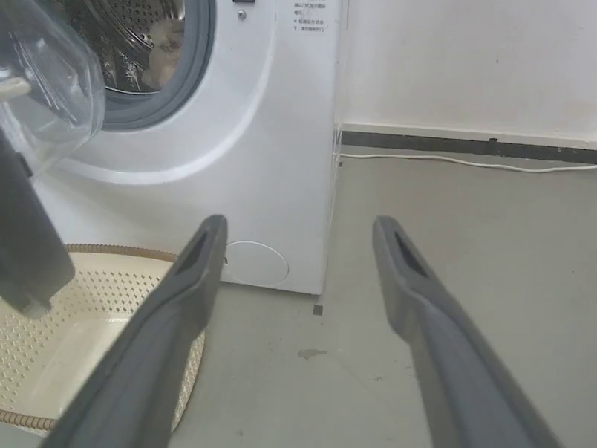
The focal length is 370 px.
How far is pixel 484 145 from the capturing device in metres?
0.964

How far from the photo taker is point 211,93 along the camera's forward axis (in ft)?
1.396

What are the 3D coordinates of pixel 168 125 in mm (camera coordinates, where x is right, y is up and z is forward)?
(-171, 129, 466)

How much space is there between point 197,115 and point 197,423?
42.4cm

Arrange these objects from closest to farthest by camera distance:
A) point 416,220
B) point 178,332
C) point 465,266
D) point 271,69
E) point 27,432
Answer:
1. point 178,332
2. point 271,69
3. point 27,432
4. point 465,266
5. point 416,220

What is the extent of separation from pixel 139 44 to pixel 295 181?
53.2cm

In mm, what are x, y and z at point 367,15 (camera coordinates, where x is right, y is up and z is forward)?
(156, 477, 805)

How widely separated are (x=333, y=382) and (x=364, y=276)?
216mm

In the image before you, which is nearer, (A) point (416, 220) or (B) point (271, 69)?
(B) point (271, 69)

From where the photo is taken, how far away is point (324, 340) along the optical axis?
61.2 cm

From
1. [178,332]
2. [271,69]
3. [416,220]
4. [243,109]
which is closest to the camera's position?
[178,332]

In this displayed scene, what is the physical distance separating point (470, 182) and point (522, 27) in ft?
1.186

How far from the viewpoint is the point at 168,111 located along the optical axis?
45.1 cm

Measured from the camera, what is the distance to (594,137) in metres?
0.921

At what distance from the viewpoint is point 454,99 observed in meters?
0.902

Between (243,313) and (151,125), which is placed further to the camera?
(243,313)

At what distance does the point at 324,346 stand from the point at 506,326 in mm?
312

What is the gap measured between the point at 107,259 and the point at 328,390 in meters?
0.392

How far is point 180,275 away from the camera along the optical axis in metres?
0.085

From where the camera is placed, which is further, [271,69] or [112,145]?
[112,145]

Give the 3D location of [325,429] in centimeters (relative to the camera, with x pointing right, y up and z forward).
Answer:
(3.7, -28.5, 51.4)

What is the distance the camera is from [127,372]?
0.062 m

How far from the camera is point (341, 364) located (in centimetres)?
58.2
